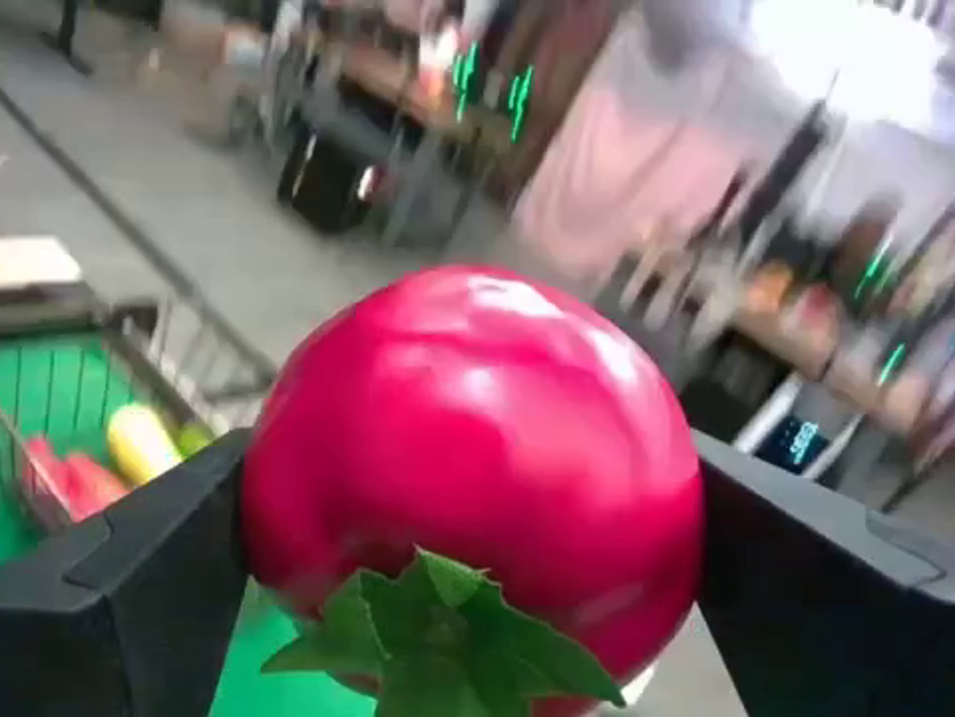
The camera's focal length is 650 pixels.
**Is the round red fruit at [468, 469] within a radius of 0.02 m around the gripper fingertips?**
No.

